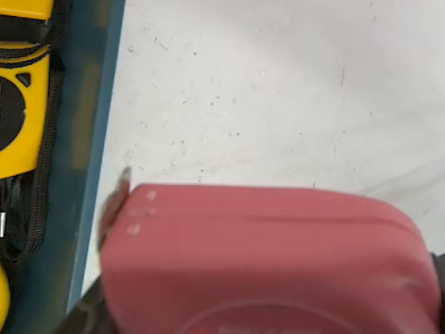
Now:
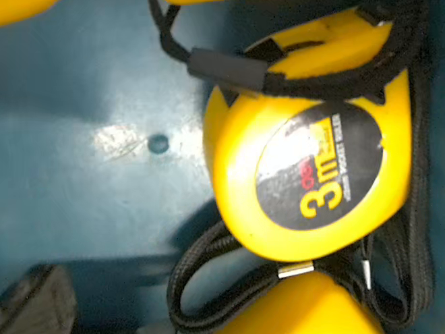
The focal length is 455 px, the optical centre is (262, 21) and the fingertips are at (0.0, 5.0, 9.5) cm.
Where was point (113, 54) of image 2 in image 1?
out of view
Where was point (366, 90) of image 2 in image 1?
[19, 72]
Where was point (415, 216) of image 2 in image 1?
[39, 172]
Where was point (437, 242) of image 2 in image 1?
[52, 189]
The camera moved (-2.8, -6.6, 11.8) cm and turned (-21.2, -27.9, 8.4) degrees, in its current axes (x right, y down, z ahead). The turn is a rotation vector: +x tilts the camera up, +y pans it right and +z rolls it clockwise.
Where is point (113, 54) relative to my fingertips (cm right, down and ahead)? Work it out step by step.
Same point in image 1: out of view, so can't triangulate
Depth ≈ 11.7 cm
Right of the camera = (x − centre x) × depth / focal length = (113 − 262) × 11.7 / 455 = -3.8 cm
Down from the camera = (y − centre y) × depth / focal length = (54 − 21) × 11.7 / 455 = 0.8 cm
Offset = (right, down, depth) − fingertips = (-3.8, 0.8, 11.7) − (0.0, 5.0, 9.5) = (-3.8, -4.2, 2.2) cm
If I closed now, would that point be between the fingertips? no
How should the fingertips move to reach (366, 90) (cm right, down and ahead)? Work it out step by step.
Same point in image 1: (19, 72)
Lens distortion: small
Without the rotation = (19, 72) rotated by (21.2, 27.9, -8.4) degrees = (257, -82)
Disparity in y = -82 − 90 = -172 px
Pixels from centre = -82 − 21 = -103 px
Depth = (focal length × move down − pixels from centre × move ahead) / disparity = (455 × (-6.6) − (-103) × 11.8) / (-172) = (-3003 − (-1215.4)) / (-172) = -1787.6 / (-172) = 10.4 cm
Right of the camera ≈ 2.3 cm
Down from the camera ≈ 1.4 cm
Offset = (right, down, depth) − fingertips = (2.3, 1.4, 10.4) − (0.0, 5.0, 9.5) = (2.3, -3.6, 0.9) cm
If I closed now, would that point be between the fingertips? no
